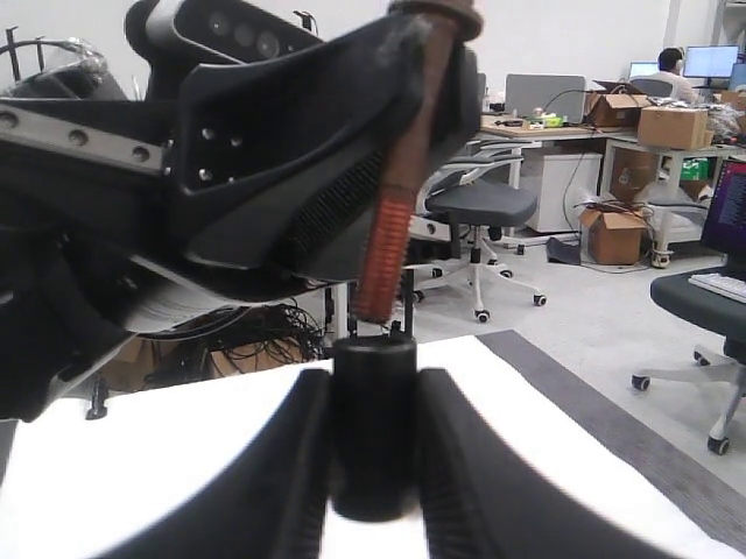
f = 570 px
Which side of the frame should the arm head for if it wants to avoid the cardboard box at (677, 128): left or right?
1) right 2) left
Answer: 2) left
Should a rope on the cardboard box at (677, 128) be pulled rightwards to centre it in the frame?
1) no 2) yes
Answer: 1) no
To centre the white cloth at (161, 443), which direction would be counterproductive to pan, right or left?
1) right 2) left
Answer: 1) right
